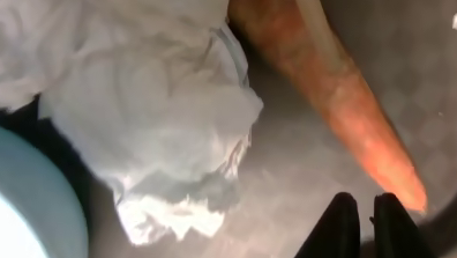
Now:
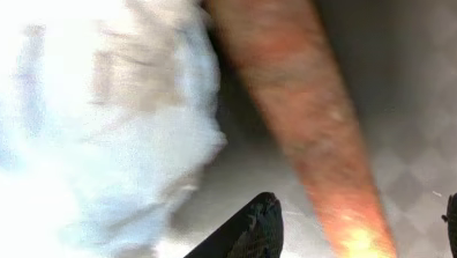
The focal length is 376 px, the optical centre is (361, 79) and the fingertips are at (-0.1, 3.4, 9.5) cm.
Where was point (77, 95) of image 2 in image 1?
[154, 93]
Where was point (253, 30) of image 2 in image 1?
[264, 18]
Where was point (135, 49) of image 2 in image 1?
[185, 50]
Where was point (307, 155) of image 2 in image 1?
[328, 102]
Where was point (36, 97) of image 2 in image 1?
[127, 101]
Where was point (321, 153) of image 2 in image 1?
[338, 98]
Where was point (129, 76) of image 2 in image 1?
[186, 71]
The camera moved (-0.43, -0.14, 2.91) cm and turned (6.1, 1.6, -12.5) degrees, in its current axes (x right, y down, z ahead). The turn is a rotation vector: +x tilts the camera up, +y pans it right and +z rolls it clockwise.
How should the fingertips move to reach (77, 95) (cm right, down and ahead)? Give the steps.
In image 1: (154, 93)
Lens distortion: small
Corrected for the turn = (154, 93) rotated by (-6.1, -1.6, 12.5) degrees = (137, 86)
Shift in x = 137 - 77 = 60 px
Pixels from centre = 137 - 361 = -224 px
Depth = (focal length * move right - pixels from centre * move ahead) / shift = (376 * (-0.43) - (-224) * 2.91) / 60 = (-161.68 - (-651.84)) / 60 = 490.16 / 60 = 8.2 cm
Right of the camera = (x - centre x) * depth / focal length = (77 - 361) * 8.2 / 376 = -6.2 cm
Down from the camera = (y - centre y) * depth / focal length = (95 - 79) * 8.2 / 376 = 0.3 cm
Offset = (right, down, depth) - fingertips = (-6.2, 0.3, 8.2) - (-0.1, 3.4, 9.5) = (-6.1, -3.1, -1.3) cm
Would closing now pinch that exact spot? no
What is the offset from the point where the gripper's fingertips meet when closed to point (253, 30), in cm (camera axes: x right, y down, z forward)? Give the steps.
In image 1: (264, 18)
Lens distortion: small
Corrected for the turn = (264, 18) rotated by (-6.1, -1.6, 12.5) degrees = (265, 37)
Shift in x = 265 - 253 = 12 px
Pixels from centre = 265 - 361 = -96 px
Depth = (focal length * move right - pixels from centre * move ahead) / shift = (376 * (-0.43) - (-96) * 2.91) / 12 = (-161.68 - (-279.36)) / 12 = 117.68 / 12 = 9.8 cm
Right of the camera = (x - centre x) * depth / focal length = (253 - 361) * 9.8 / 376 = -2.8 cm
Down from the camera = (y - centre y) * depth / focal length = (30 - 79) * 9.8 / 376 = -1.3 cm
Offset = (right, down, depth) - fingertips = (-2.8, -1.3, 9.8) - (-0.1, 3.4, 9.5) = (-2.7, -4.7, 0.3) cm
Would closing now pinch that exact spot? no
